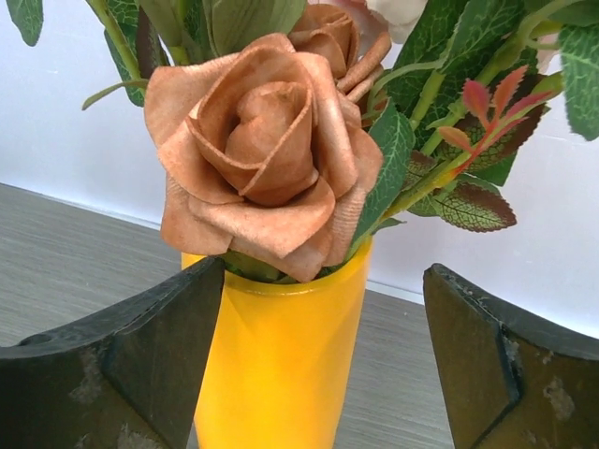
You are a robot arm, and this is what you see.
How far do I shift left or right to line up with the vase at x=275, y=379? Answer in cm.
2.3 centimetres to the left
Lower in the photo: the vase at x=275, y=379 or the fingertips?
the vase at x=275, y=379
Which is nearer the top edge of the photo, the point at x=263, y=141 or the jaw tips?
the point at x=263, y=141
